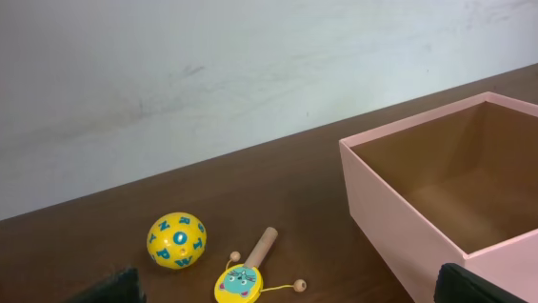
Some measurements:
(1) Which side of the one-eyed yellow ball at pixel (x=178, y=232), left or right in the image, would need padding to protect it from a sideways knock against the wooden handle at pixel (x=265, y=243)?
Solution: Right.
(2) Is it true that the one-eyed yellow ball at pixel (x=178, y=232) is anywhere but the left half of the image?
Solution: No.
